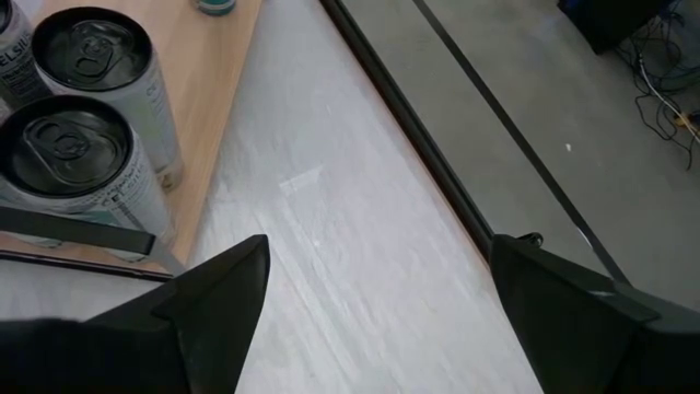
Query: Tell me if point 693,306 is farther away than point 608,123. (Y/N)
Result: N
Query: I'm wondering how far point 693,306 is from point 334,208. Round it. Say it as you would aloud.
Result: two hundred fifteen centimetres
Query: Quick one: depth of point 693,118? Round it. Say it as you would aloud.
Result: two hundred twenty-eight centimetres
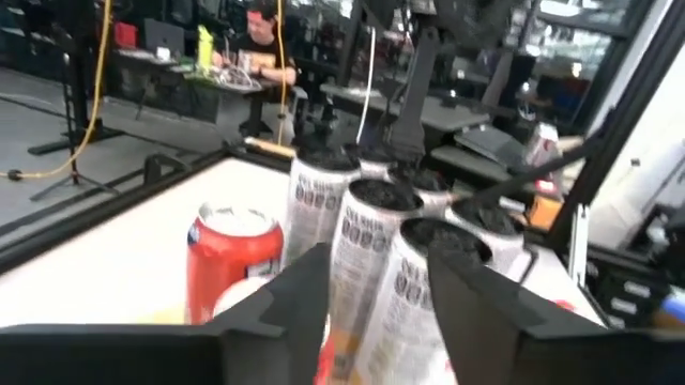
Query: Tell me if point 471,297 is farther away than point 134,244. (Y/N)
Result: N
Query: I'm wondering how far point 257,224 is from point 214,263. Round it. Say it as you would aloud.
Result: four centimetres
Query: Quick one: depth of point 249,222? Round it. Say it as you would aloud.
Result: twenty-three centimetres
